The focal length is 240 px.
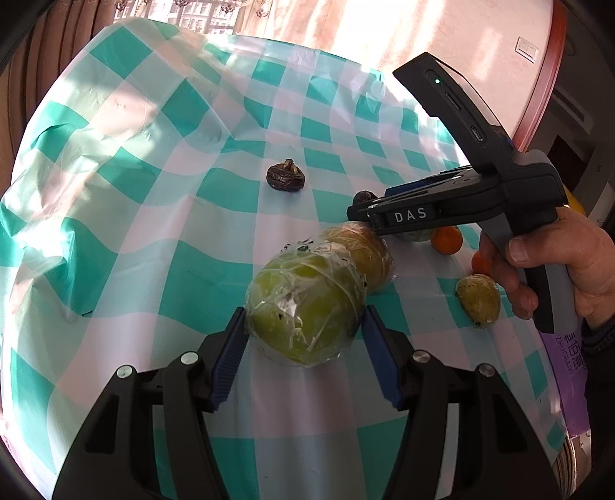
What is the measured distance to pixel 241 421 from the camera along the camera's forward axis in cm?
9.3

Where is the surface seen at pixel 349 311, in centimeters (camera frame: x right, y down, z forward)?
(1.9, 2.6, 10.0)

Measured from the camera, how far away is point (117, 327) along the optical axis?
0.298 ft

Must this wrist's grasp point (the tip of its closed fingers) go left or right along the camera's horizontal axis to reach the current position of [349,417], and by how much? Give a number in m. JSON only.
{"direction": "right", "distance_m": 0.024}

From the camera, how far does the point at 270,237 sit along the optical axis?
7.32 inches

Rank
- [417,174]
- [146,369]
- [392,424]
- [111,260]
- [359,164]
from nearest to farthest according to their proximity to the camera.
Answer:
[146,369] → [392,424] → [111,260] → [359,164] → [417,174]

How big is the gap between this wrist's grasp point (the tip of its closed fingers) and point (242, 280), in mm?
50

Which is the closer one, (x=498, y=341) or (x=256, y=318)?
(x=256, y=318)

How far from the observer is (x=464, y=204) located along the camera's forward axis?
100 millimetres

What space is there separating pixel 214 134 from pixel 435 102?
0.27 meters

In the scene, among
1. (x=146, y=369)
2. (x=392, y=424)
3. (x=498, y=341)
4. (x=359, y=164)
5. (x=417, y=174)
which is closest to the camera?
(x=146, y=369)

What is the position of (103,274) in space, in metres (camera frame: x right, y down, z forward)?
(-0.139, 0.014, 0.117)

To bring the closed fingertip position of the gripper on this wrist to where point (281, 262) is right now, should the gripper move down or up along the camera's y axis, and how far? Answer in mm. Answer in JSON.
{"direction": "up", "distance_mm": 30}

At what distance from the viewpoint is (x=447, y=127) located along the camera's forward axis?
0.10m

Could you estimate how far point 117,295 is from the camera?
108mm

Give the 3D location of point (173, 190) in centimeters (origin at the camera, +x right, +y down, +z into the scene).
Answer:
(-12.7, -6.0, 19.4)

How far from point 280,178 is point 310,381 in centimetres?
18.0

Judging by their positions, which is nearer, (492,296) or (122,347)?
(122,347)

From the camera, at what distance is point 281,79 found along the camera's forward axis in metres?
0.37

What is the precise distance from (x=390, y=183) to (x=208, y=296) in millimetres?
302

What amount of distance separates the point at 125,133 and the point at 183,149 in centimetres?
8.1

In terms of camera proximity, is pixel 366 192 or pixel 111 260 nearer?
pixel 111 260

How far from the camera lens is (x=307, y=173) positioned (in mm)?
278

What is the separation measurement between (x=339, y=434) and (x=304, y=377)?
1.56 inches

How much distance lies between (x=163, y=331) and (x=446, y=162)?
598mm

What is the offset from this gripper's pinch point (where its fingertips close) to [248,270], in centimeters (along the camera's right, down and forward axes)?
(-4.0, -2.3, 2.8)

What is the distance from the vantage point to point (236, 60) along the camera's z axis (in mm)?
327
